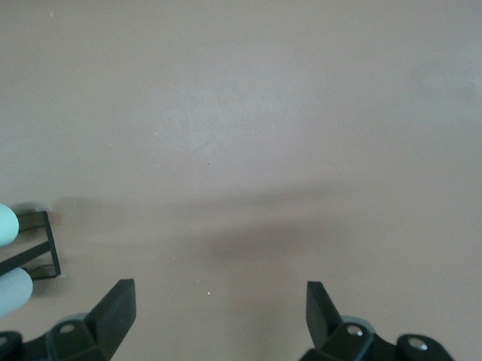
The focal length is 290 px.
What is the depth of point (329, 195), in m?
0.558
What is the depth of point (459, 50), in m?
0.530
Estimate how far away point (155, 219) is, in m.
0.557
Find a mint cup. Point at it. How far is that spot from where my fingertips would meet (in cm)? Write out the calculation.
Where the fingertips would meet: pixel (223, 287), depth ≈ 16.4 cm
Mint cup: pixel (5, 224), depth ≈ 45.4 cm
Ahead = object depth − fingertip depth = 45.4 − 16.4 = 29.0 cm
Right of the fingertips ≈ -36.3 cm
Down from the fingertips ≈ 0.8 cm
Total distance = √(ahead² + right² + down²) = √(29.0² + (-36.3)² + 0.8²) = 46.5 cm
